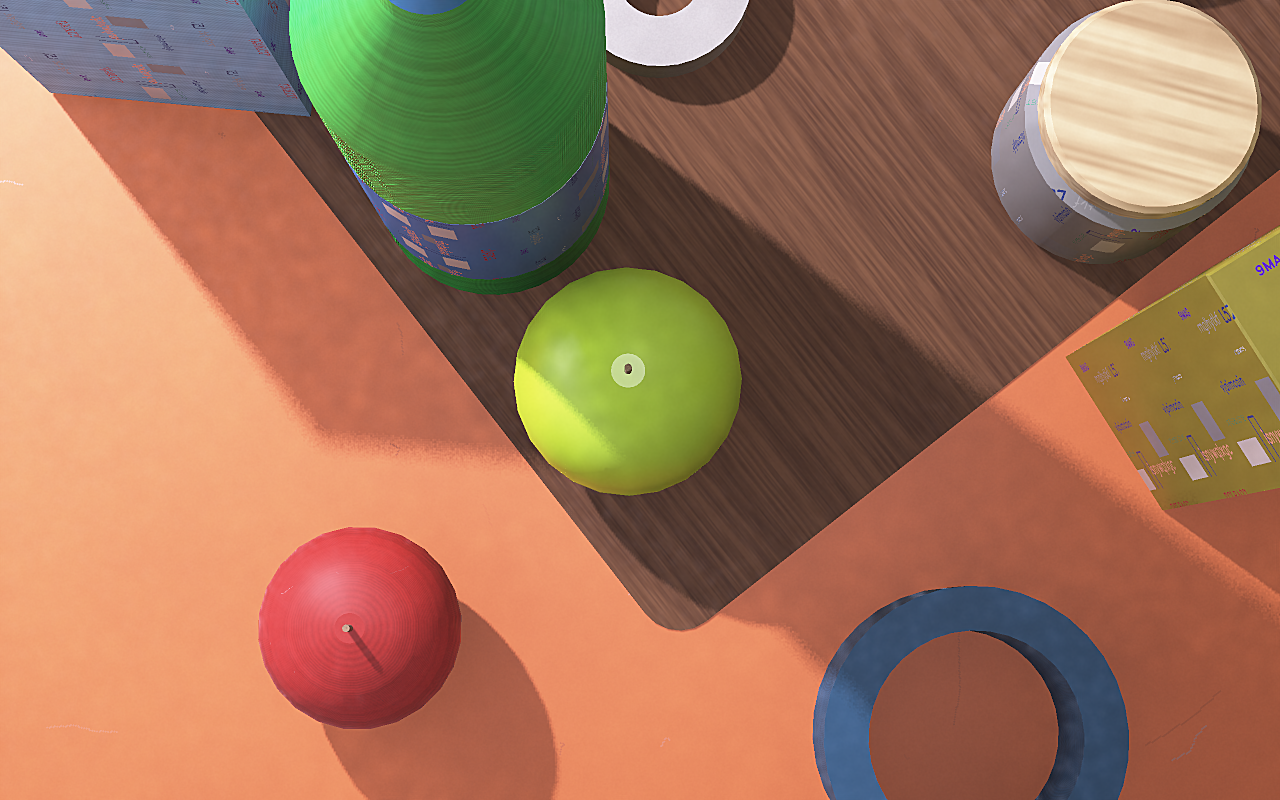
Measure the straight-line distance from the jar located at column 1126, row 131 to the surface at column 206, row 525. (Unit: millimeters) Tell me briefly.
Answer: The distance is about 364 millimeters.
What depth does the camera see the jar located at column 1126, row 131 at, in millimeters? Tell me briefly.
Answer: Its depth is about 769 millimeters.
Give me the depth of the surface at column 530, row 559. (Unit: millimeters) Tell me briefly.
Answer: 852 millimeters or so.
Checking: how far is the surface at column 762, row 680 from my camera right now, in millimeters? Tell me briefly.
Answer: The camera is 849 millimeters from the surface at column 762, row 680.
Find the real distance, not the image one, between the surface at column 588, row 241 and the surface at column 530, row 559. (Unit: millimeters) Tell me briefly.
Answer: That's roughly 121 millimeters.
